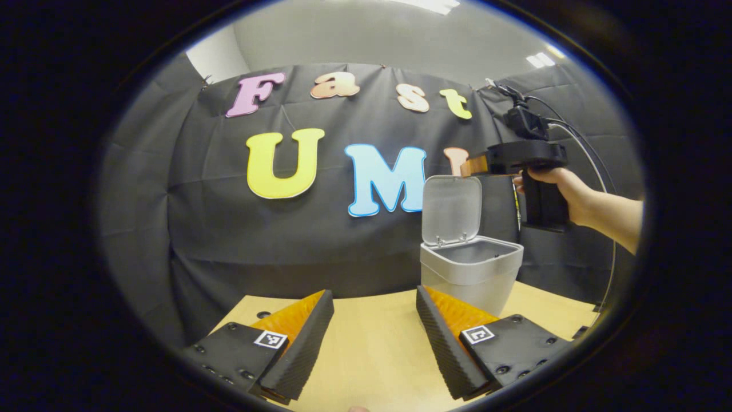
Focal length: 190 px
Q: Quick one: depth of the point at (278,240), in centimeters? Round it. Return JSON.
A: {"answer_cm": 69}
Q: How far is it from the point at (413,158) over to the point at (344,246), in centimeters? Round it. Return JSON.
A: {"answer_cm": 56}
Q: Has the point at (344,246) got more than 100 cm of space between it and the camera? Return JSON.
A: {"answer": false}
Q: How much distance separates the camera from the point at (413,158), in centimeters? Round it. Return JSON.
A: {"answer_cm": 82}
Q: Camera distance of the point at (359,250), in centimeters? Round it. Return JSON.
A: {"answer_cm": 74}
Q: I'm trying to figure out how much farther back the point at (345,86) is than the point at (510,274). Any idea, in centimeters? Round it. Return JSON.
A: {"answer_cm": 48}
Q: How far is the point at (374,217) located from the point at (345,86), in centimeters? Round it. Return JSON.
A: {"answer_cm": 82}
Q: How far is it from the point at (278,240) over to the point at (359,250), in centimeters? Round it. Return JSON.
A: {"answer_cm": 34}
